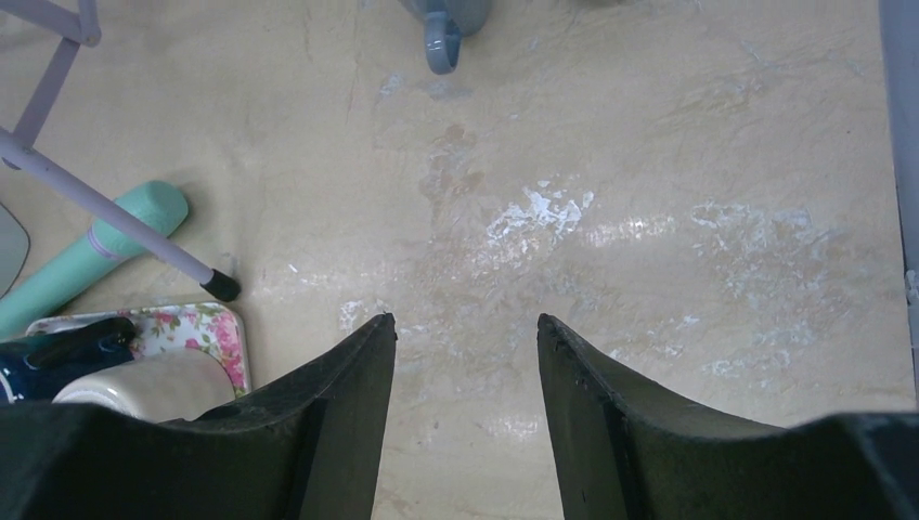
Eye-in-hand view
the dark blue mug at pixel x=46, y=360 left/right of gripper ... Left
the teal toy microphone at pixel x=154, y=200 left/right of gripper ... Left
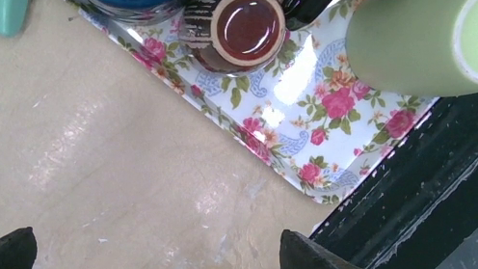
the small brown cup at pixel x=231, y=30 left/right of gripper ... Right
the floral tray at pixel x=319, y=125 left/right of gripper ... Right
